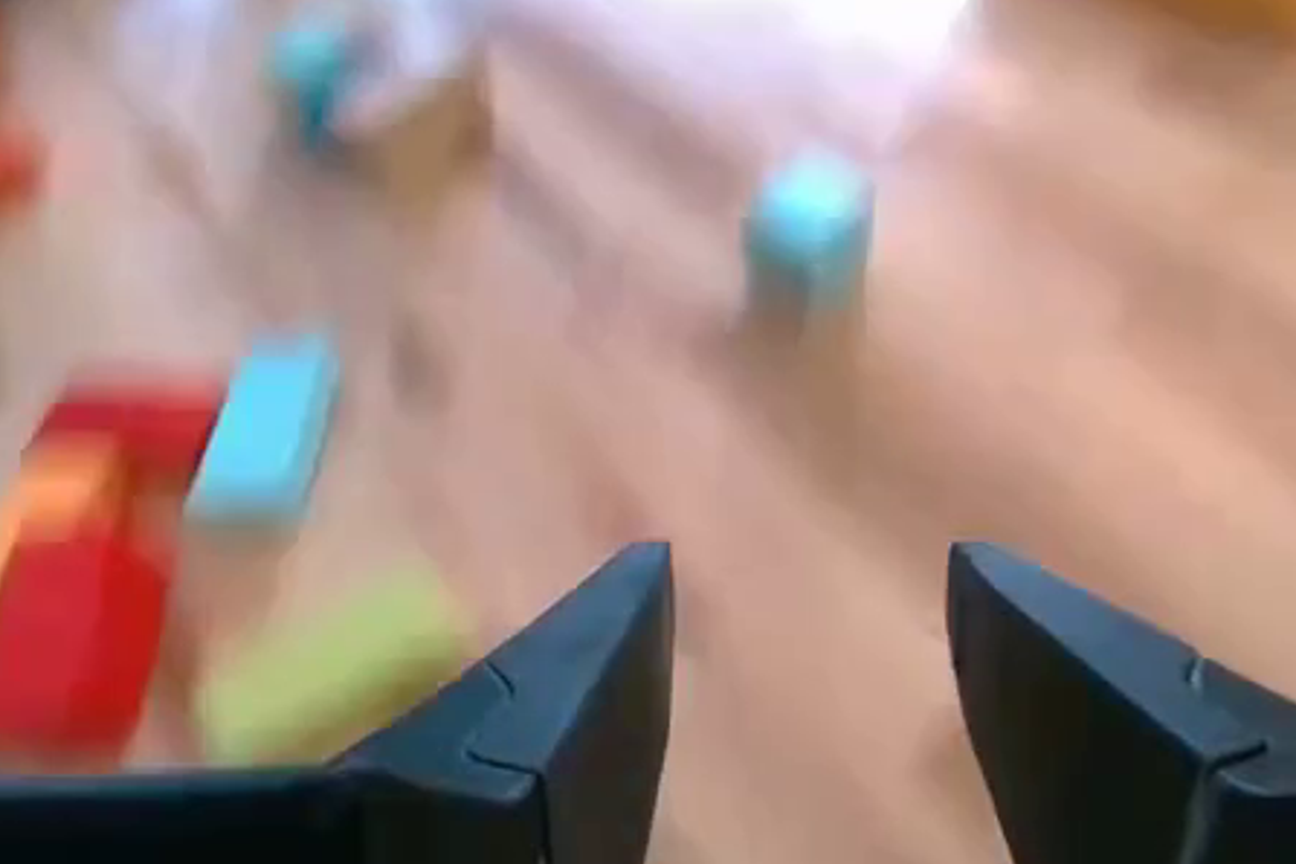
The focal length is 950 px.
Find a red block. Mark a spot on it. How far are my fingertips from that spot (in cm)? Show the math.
Where the fingertips would meet: pixel (828, 577), depth ~ 10.9 cm
Red block: pixel (62, 662), depth ~ 23.8 cm
Ahead = object depth - fingertip depth = 23.8 - 10.9 = 12.9 cm
Right of the fingertips ~ -18.2 cm
Down from the fingertips ~ 4.4 cm
Total distance = sqrt(ahead**2 + right**2 + down**2) = sqrt(12.9**2 + (-18.2)**2 + 4.4**2) = 22.7 cm
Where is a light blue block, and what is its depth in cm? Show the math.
Pixel: (262, 456)
Opposite edges: (241, 520), (298, 337)
Span in pixels = sqrt((298 - 241)**2 + (520 - 337)**2) = 192 px
True span ~ 6.3 cm
Depth = focal length * true span / span in pixels = 950 * 6.3 / 192 = 31.2 cm
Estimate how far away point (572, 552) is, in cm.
27.4
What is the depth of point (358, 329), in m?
0.333
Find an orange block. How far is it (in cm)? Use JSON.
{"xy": [68, 491], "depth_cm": 28.5}
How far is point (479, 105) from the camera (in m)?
0.399
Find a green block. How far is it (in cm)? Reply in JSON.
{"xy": [320, 685], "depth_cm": 24.4}
